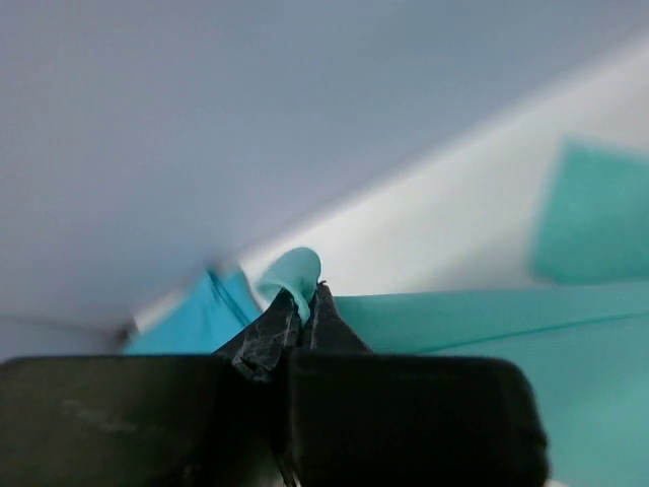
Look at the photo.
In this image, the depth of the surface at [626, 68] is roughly 18.0 in.
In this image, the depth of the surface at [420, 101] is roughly 14.7 in.
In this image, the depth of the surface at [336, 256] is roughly 20.3 in.
